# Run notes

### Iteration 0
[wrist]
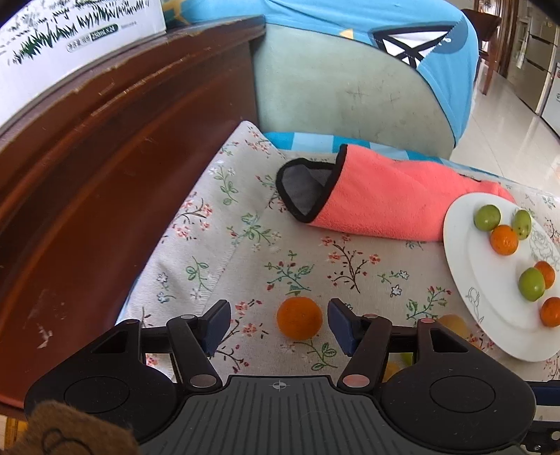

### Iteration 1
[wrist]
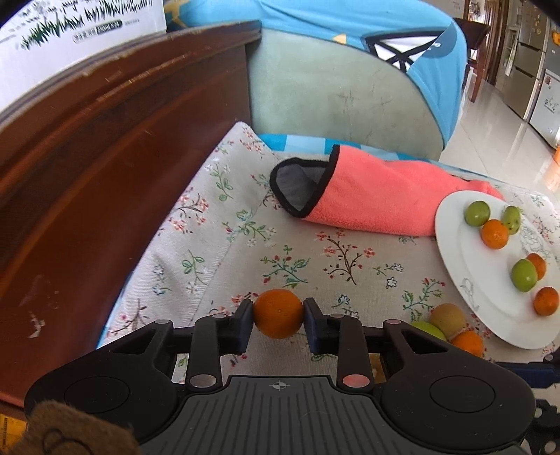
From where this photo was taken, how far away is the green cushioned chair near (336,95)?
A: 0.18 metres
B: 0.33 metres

B: 0.33 metres

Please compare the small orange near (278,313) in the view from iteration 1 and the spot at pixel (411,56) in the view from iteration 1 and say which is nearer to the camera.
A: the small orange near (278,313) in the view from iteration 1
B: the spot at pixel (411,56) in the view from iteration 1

A: the small orange near (278,313) in the view from iteration 1

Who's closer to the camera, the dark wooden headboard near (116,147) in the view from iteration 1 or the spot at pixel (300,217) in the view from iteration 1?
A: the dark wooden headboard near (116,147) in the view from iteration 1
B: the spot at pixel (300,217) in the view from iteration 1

A: the dark wooden headboard near (116,147) in the view from iteration 1

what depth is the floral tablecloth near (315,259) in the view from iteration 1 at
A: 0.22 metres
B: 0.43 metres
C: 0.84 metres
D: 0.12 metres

A: 0.22 metres

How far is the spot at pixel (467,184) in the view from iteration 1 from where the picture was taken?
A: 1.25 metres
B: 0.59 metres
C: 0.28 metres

C: 0.28 metres

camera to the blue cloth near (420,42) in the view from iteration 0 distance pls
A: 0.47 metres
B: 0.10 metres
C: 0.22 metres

C: 0.22 metres

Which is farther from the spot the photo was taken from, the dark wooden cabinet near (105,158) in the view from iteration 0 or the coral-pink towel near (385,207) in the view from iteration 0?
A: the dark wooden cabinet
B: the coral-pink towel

B: the coral-pink towel

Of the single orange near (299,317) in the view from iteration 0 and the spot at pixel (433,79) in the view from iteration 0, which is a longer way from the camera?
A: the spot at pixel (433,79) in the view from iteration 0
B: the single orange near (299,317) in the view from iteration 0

A: the spot at pixel (433,79) in the view from iteration 0

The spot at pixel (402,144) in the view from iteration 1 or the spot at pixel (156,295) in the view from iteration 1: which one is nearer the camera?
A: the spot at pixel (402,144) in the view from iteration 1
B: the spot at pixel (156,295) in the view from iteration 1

B: the spot at pixel (156,295) in the view from iteration 1

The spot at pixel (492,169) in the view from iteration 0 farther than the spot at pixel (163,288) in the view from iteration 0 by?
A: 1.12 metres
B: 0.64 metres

B: 0.64 metres

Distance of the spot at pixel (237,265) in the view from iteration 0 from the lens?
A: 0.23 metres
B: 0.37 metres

A: 0.23 metres

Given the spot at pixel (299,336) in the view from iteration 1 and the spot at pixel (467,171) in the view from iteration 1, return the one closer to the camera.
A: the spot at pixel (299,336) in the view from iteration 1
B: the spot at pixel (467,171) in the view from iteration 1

A: the spot at pixel (299,336) in the view from iteration 1

